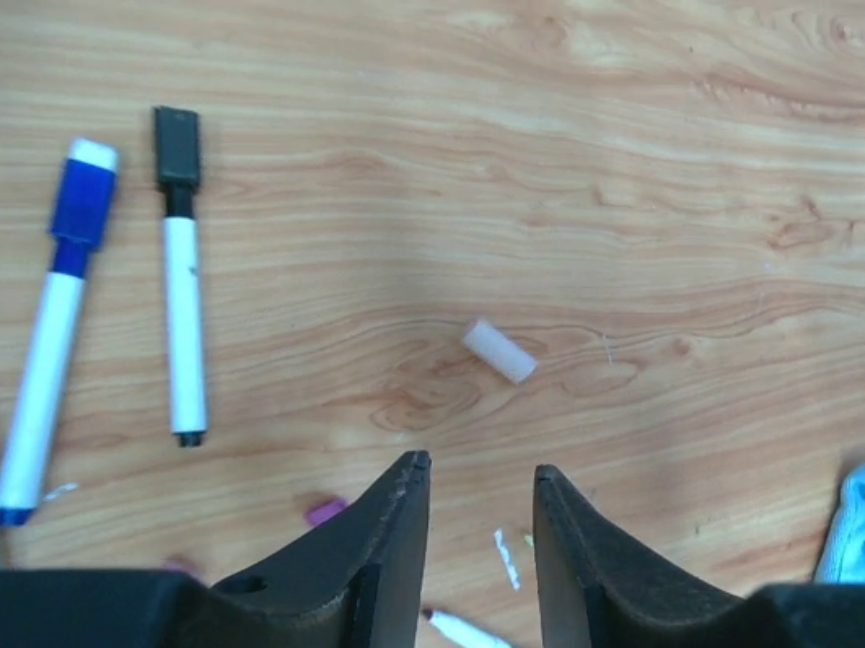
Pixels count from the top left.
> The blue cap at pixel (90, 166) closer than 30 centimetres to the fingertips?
Yes.
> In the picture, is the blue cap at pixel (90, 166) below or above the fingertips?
Above.
